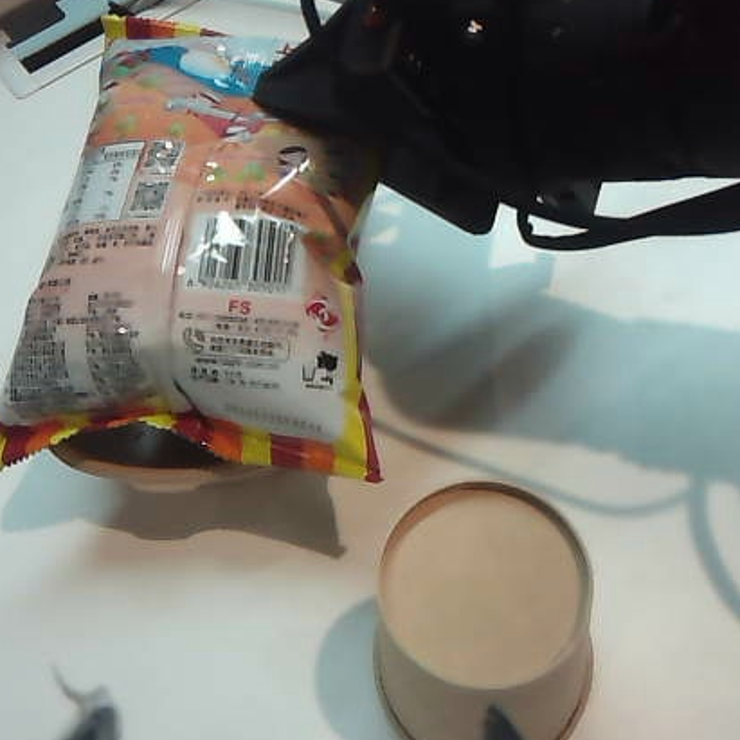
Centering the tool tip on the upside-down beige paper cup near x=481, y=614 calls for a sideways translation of 35 mm right.
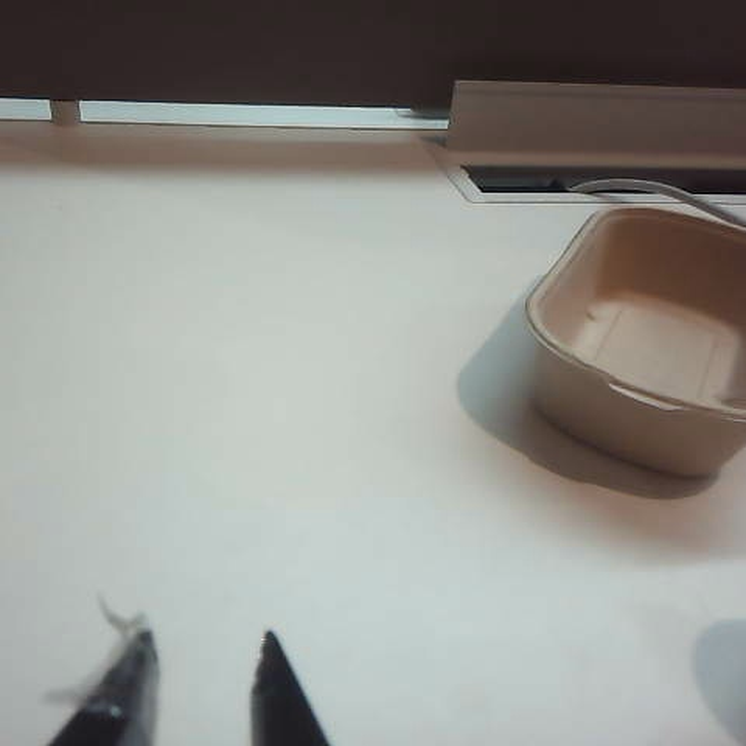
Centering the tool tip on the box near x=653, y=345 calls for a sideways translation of 206 mm right.
